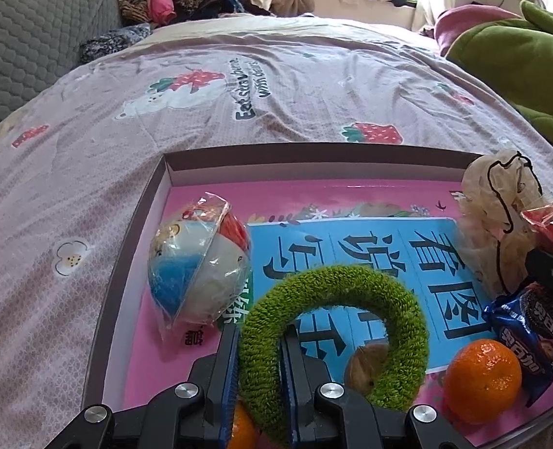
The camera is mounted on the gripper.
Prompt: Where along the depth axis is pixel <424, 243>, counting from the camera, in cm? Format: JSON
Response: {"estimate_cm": 19.2}

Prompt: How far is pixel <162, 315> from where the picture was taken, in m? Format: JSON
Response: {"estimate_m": 0.125}

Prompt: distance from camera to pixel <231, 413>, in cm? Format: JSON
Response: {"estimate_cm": 7.6}

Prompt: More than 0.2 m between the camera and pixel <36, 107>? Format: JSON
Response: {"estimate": true}

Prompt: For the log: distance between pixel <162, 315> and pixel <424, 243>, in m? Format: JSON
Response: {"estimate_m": 0.172}

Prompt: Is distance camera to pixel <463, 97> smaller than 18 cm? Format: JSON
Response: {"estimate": false}

